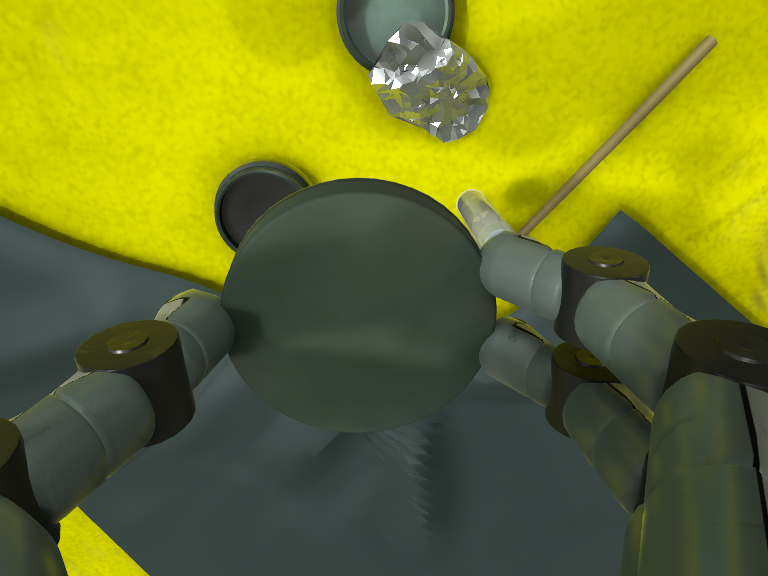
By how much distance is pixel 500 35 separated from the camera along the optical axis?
306 millimetres

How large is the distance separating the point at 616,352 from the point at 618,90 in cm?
29.0

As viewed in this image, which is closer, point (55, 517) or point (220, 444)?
point (55, 517)

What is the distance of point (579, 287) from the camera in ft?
0.328

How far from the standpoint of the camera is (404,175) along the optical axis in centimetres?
33.9

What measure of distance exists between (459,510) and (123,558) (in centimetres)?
30.7

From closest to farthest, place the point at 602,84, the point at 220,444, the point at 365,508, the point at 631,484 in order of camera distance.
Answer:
the point at 631,484 → the point at 602,84 → the point at 220,444 → the point at 365,508

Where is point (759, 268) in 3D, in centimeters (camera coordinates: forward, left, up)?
(38.5, -27.4, 1.4)

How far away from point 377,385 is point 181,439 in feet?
1.010

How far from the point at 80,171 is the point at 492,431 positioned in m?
0.342

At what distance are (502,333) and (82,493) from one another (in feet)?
0.296

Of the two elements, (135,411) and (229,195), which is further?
(229,195)

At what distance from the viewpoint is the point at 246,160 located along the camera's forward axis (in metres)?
0.329

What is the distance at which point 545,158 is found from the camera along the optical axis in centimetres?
34.0

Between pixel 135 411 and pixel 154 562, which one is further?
pixel 154 562

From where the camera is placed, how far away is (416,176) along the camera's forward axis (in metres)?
0.339

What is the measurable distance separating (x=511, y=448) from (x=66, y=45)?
40.7cm

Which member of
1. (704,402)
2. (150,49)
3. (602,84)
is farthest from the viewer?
(602,84)

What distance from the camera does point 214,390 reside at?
37.3 cm

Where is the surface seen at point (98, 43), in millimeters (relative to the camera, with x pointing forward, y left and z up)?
(295, 160, 137)

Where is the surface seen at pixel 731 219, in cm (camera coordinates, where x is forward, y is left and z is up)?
(36.6, -24.2, 4.8)

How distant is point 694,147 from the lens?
13.47 inches

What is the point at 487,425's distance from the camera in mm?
413
